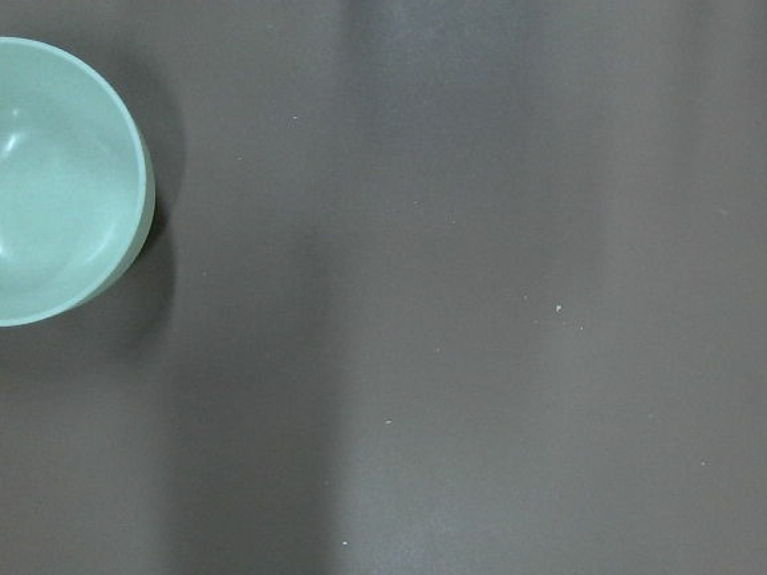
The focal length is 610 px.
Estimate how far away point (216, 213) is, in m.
0.339
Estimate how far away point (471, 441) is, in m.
0.342
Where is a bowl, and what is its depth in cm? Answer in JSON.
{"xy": [74, 160], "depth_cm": 33.2}
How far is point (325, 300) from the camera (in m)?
0.340
